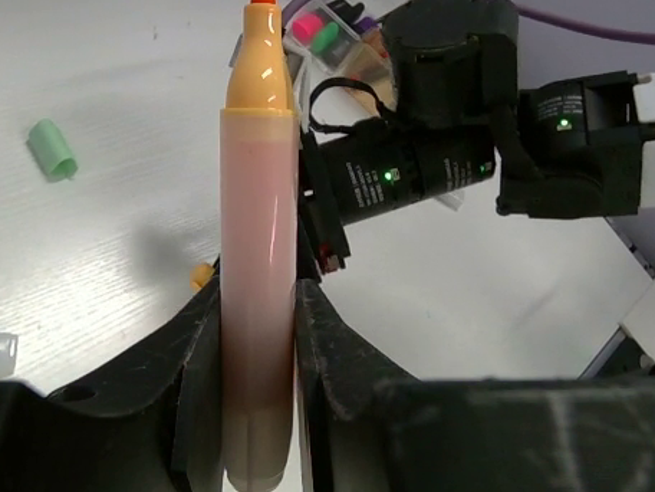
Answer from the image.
The physical width of the green cap at (46,143) comes out to 1.0 inches.
The length of the green cap at (46,143) is about 1.7 inches.
When the green cap at (46,143) and the orange highlighter at (257,117) are compared by distance to the camera, the closer is the orange highlighter.
